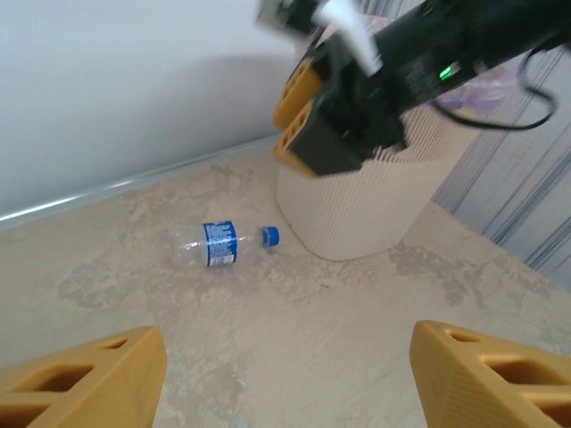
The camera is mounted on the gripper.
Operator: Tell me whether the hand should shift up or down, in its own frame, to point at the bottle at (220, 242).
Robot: down
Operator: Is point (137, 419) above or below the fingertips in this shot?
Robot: below
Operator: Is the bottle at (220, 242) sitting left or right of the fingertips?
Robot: left
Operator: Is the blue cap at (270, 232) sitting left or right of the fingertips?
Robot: left
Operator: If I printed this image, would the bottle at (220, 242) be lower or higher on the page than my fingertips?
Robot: higher
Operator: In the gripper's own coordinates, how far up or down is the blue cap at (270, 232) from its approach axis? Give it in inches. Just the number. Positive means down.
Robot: 7.2
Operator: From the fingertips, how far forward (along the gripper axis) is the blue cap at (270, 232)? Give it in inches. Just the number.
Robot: 15.1
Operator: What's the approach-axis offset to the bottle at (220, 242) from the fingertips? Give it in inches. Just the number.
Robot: 13.1
